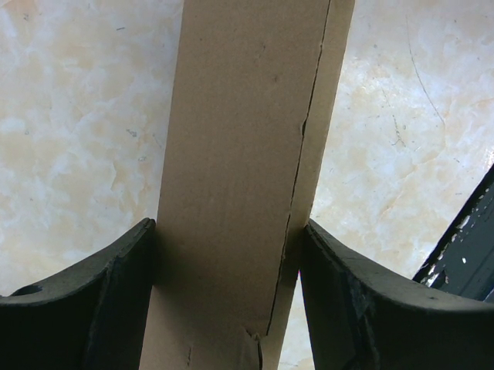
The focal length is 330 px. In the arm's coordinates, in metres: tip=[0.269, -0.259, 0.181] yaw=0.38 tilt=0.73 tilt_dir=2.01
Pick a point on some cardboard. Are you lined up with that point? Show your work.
Cardboard: at (262, 48)
Going straight down, the gripper lands at: (227, 228)
Error right in the picture ≈ 0.012 m
Error up in the picture ≈ 0.068 m
Picture right, in the arm's axes = (cos(yaw), sin(yaw)) = (cos(0.38), sin(0.38)) = (0.929, 0.371)
Picture up, in the arm's axes = (-sin(yaw), cos(yaw)) = (-0.371, 0.929)
Move = error right × picture right + error up × picture up = 0.012 × (0.929, 0.371) + 0.068 × (-0.371, 0.929) = (-0.014, 0.068) m
New position = tip + move = (0.269, -0.259) + (-0.014, 0.068) = (0.255, -0.191) m
Distance to move = √((-0.014)² + 0.068²) = 0.069 m
Lined up (within 0.02 m)? 0.069 ≥ 0.02, so no
